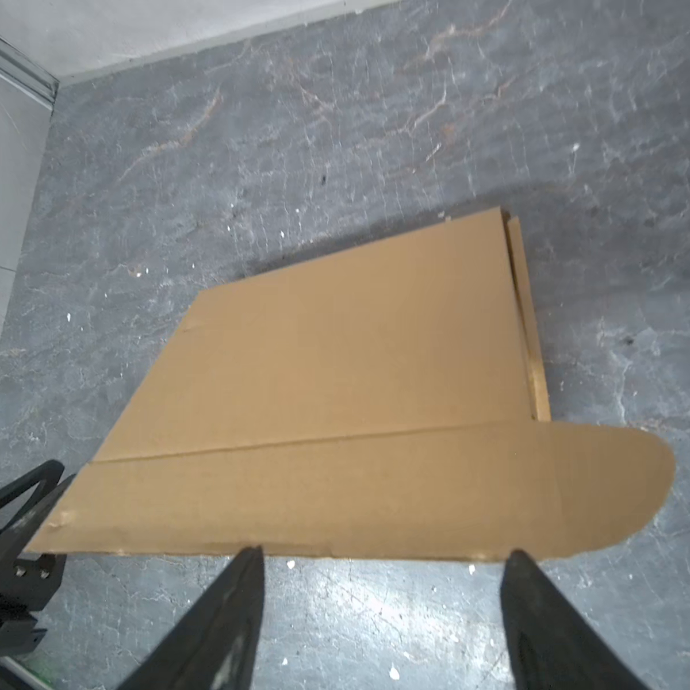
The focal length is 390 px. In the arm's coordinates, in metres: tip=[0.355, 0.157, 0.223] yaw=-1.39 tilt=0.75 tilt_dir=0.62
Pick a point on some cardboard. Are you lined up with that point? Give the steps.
Cardboard: pixel (336, 415)
Going straight down, the gripper lands at: (483, 473)
Gap right in the picture ≈ -0.055 m
Gap up in the picture ≈ 0.037 m
Picture right, in the arm's axes = (cos(yaw), sin(yaw)) = (cos(-1.39), sin(-1.39)) = (0.180, -0.984)
Picture up, in the arm's axes = (-sin(yaw), cos(yaw)) = (0.984, 0.180)
Move = gap right × picture right + gap up × picture up = -0.055 × (0.180, -0.984) + 0.037 × (0.984, 0.180) = (0.027, 0.061) m
Target = tip + move = (0.355, 0.157) + (0.027, 0.061) = (0.382, 0.218) m
Distance to move = √(0.027² + 0.061²) = 0.067 m
Lined up (within 0.02 m)? 0.067 ≥ 0.02, so no
